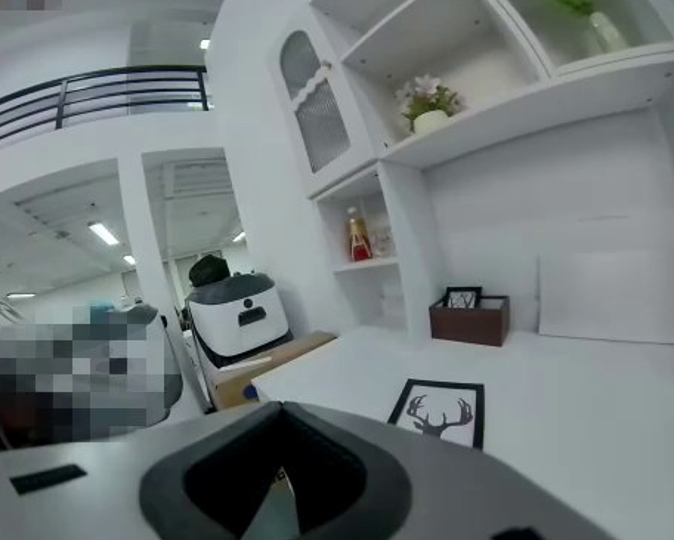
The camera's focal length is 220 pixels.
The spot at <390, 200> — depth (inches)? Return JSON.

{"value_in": 22.1}

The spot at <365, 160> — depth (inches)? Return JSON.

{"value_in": 22.0}

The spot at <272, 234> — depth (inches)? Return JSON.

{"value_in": 60.1}

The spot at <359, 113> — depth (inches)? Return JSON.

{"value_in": 20.9}

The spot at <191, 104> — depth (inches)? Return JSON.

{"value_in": 74.0}

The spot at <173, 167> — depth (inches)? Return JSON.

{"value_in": 78.0}

